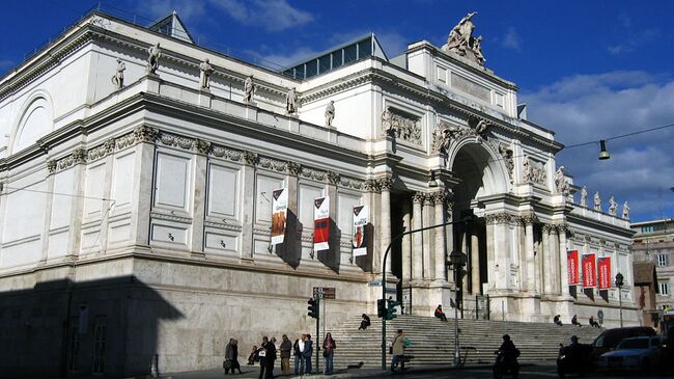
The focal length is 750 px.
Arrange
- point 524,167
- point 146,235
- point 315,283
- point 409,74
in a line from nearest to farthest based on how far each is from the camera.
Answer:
1. point 146,235
2. point 315,283
3. point 409,74
4. point 524,167

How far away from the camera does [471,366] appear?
1331 inches

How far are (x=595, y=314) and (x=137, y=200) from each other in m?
43.6

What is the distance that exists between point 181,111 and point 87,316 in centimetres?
1023

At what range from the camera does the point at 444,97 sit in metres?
48.7

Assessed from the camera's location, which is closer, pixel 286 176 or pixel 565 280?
pixel 286 176

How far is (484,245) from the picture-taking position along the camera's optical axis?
5672 cm

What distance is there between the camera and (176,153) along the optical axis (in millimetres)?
35031

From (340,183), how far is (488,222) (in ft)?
52.3

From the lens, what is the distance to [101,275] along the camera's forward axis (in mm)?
33781

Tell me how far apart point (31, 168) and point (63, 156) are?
5083 millimetres

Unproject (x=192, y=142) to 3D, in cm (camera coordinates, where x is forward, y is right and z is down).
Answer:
(3562, -687, -222)

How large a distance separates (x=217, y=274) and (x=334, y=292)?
6327 millimetres

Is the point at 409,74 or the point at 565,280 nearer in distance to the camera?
the point at 409,74

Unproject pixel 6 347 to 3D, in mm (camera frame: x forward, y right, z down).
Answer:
(39312, -17313, 8262)

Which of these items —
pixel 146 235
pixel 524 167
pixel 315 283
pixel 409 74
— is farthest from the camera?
pixel 524 167

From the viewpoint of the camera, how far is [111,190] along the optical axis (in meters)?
35.1

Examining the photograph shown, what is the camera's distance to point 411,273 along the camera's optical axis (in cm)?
4484

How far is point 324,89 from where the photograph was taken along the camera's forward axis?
4656cm

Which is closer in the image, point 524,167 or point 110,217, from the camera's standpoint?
point 110,217

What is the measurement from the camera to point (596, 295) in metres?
64.2

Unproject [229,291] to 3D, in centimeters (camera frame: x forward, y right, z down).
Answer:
(3528, -505, 478)

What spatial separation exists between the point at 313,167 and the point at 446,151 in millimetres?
11121
